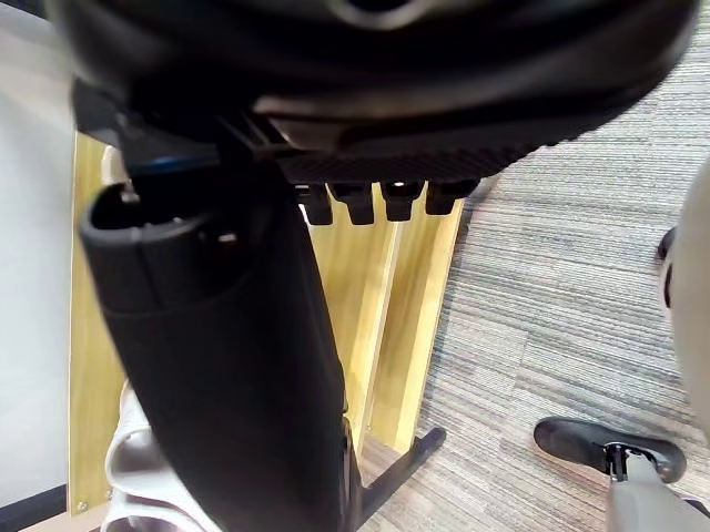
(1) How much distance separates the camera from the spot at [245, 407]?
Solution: about 56 millimeters
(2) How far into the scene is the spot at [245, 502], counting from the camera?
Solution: about 65 millimeters
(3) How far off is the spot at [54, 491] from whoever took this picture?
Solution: about 335 millimeters
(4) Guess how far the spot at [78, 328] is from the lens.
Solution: about 321 millimeters
